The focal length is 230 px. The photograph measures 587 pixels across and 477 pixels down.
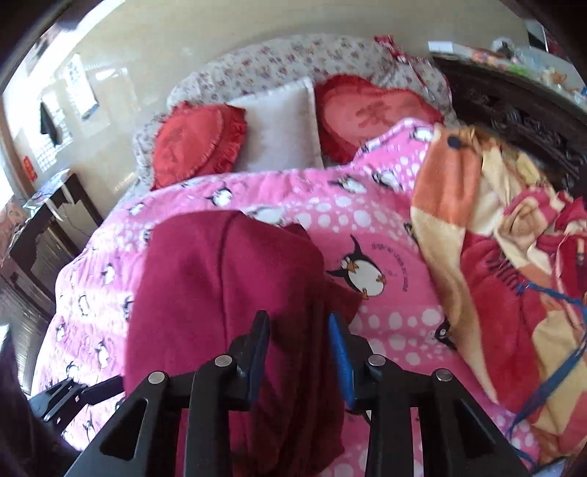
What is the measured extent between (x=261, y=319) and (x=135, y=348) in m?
0.119

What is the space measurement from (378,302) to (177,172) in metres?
0.653

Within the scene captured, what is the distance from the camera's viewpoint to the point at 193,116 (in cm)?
53.7

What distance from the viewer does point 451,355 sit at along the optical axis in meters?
0.163

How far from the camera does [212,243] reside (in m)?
0.159

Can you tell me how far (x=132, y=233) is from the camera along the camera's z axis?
0.314m

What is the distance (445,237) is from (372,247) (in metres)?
0.114

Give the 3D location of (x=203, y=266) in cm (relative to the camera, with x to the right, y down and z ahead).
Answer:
(-6.6, 0.4, 15.4)

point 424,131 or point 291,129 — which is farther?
point 291,129

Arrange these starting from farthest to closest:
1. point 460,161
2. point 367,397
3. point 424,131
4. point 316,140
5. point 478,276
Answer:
point 316,140 → point 424,131 → point 460,161 → point 478,276 → point 367,397

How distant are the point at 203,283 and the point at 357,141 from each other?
623mm

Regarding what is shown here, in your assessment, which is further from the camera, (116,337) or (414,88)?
(414,88)

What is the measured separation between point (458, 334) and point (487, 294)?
0.073 meters

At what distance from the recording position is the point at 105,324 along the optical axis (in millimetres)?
254

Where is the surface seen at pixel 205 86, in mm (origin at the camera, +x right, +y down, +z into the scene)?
(-328, -638, 598)

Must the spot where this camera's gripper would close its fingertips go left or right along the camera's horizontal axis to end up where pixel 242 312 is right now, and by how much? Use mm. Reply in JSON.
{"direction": "left", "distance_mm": 34}

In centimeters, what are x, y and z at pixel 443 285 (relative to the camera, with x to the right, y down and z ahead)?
(14.0, 2.4, 18.2)

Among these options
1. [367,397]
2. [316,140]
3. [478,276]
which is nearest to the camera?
[367,397]

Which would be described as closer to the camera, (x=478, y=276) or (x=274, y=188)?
(x=478, y=276)

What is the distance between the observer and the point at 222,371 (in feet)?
0.227

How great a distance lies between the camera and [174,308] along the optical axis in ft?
0.483

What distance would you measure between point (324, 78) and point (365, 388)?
837 mm

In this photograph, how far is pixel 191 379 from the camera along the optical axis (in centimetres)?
6.7

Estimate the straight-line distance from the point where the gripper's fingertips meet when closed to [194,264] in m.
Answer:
0.088

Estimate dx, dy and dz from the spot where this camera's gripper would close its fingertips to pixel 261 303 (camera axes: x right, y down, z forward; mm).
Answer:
(-21, -11, 3)

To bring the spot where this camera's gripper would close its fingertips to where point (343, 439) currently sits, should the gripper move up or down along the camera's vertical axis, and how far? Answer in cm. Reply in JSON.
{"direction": "down", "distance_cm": 11.0}

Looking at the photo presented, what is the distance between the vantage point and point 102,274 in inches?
11.31
